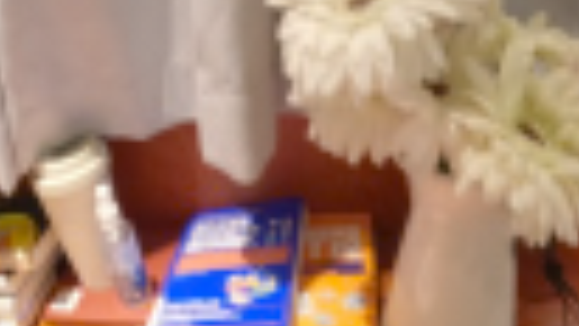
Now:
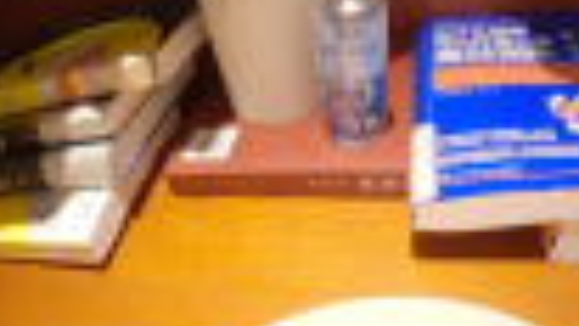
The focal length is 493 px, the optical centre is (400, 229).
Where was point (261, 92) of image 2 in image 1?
[89, 272]
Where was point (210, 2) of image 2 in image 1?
[55, 225]
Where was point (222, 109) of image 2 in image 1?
[75, 278]
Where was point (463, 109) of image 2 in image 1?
[184, 285]
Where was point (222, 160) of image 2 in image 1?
[69, 311]
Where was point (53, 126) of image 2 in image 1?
out of view
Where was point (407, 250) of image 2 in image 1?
out of view
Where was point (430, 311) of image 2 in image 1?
out of view
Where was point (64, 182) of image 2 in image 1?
out of view
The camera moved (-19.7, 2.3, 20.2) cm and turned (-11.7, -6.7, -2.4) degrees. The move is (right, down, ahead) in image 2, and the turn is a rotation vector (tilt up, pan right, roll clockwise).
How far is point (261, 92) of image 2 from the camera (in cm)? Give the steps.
Same point in image 1: (89, 272)
Lens distortion: too large to triangulate
Depth by eye ~ 29.4 cm
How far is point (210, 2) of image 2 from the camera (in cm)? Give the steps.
Same point in image 1: (55, 225)
Lens distortion: too large to triangulate
Depth by eye ~ 24.7 cm
